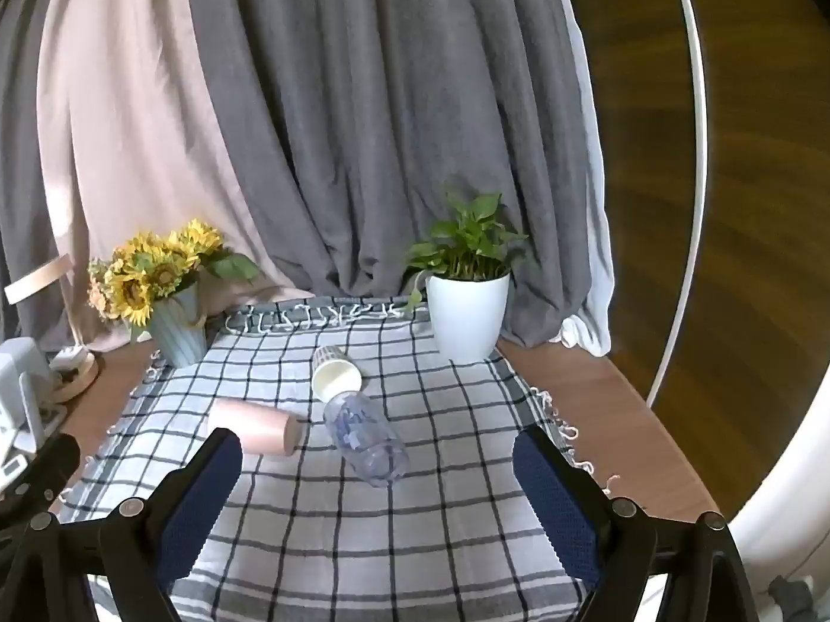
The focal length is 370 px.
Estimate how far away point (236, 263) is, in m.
0.671
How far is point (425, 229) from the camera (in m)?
0.708
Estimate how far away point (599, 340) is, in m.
0.591
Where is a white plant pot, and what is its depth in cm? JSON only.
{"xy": [465, 309], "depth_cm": 55.4}
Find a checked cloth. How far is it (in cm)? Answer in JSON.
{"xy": [317, 563], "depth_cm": 31.6}
